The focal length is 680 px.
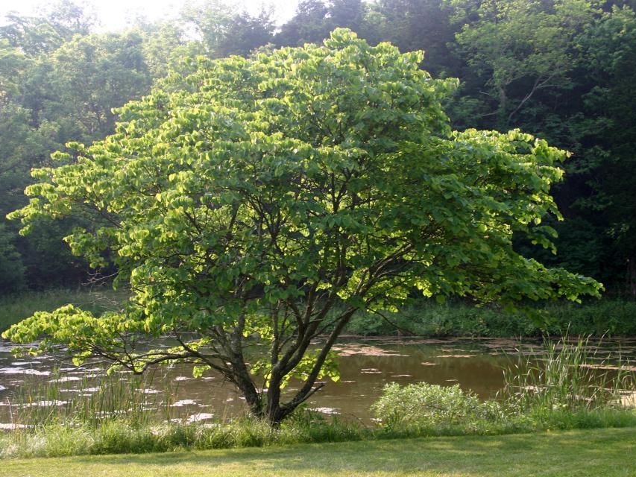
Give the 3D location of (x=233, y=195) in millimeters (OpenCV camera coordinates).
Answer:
(-968, -493, 7845)

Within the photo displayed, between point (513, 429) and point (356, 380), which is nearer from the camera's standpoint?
point (513, 429)

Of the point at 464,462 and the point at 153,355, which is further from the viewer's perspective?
the point at 153,355

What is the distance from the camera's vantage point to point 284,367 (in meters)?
10.2

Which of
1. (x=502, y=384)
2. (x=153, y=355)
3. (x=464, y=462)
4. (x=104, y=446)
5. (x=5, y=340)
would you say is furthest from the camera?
(x=5, y=340)

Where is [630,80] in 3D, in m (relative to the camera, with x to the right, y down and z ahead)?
(14.21, -7.21, 31.26)

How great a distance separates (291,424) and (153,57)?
140 ft

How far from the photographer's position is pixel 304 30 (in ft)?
135

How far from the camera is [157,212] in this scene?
30.7 feet

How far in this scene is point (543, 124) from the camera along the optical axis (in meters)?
35.7

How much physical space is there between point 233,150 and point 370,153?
169cm

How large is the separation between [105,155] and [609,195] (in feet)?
88.4

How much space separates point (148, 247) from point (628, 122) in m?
27.9

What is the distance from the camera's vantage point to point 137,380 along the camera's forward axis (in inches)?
399

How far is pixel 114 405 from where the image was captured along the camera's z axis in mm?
10255

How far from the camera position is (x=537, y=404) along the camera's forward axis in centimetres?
1052

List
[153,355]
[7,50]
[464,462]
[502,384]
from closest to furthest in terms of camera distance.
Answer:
[464,462] → [153,355] → [502,384] → [7,50]

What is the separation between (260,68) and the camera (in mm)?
10186

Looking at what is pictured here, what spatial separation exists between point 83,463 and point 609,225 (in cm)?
2912

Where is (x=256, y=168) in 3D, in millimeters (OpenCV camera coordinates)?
(-739, -842, 8250)

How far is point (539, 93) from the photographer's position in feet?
121

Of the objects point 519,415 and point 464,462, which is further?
point 519,415

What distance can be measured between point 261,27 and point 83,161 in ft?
115
